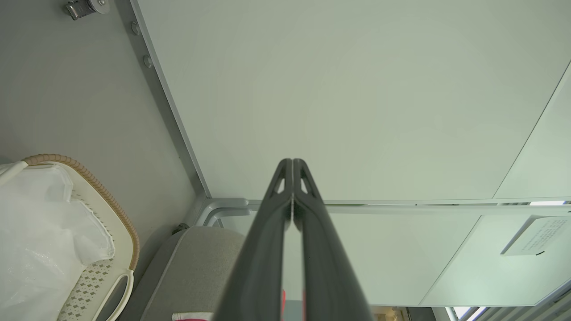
- viewer distance to the point at 320,106: 64.9 cm
- the point at 466,224 z-depth: 90.8 cm
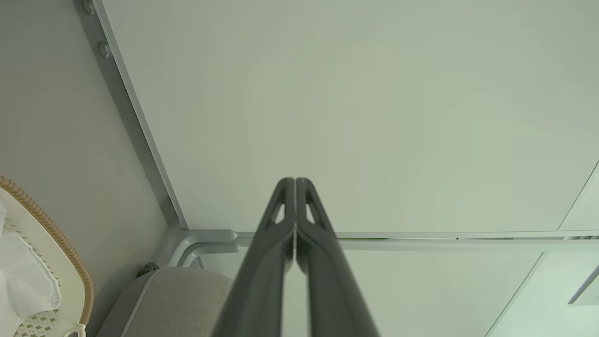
- viewer distance to the point at 557,108: 61.6 cm
- the point at 421,44 z-depth: 56.0 cm
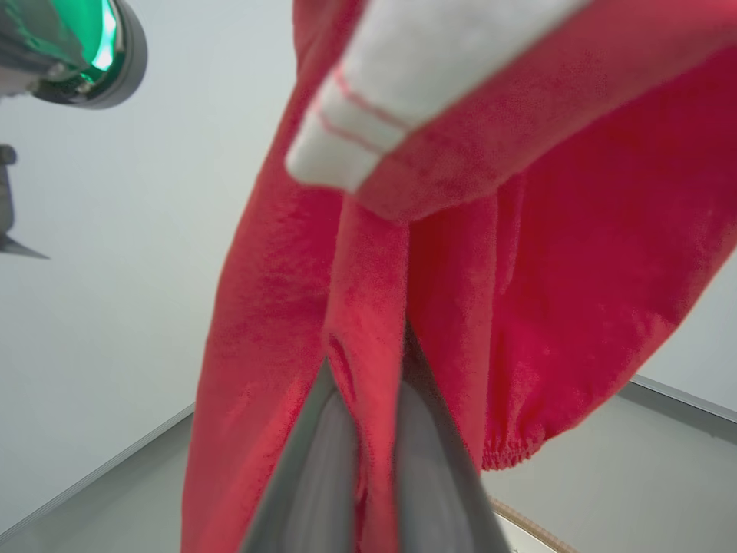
- viewer distance to the point at 47,168: 40.3 cm
- the point at 229,53 z-depth: 50.6 cm
